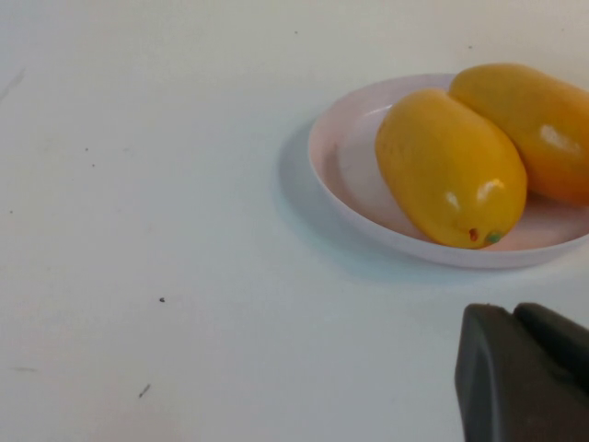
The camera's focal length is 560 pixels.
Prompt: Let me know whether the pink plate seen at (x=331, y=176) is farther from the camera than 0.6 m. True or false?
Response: false

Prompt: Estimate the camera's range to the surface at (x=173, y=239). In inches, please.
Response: 12.1 in

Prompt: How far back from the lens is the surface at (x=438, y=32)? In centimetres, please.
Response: 49.3 cm

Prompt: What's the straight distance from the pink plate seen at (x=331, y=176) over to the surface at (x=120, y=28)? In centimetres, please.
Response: 29.3 cm

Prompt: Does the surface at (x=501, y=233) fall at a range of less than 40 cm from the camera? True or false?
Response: true

